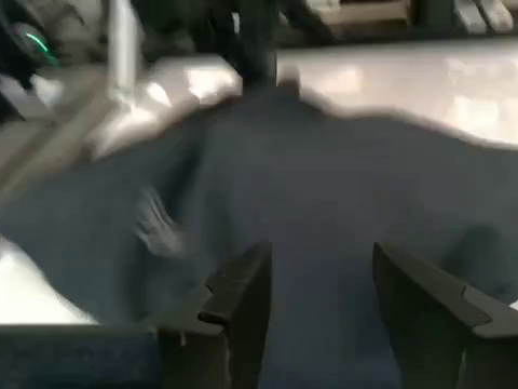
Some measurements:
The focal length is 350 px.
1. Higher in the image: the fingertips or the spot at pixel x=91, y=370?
the fingertips
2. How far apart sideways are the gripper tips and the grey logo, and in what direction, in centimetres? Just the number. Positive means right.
-8.6
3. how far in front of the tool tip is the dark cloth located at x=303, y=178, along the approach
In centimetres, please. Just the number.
11.2
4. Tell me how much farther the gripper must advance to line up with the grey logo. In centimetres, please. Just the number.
9.1
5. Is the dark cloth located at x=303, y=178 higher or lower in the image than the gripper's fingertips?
higher
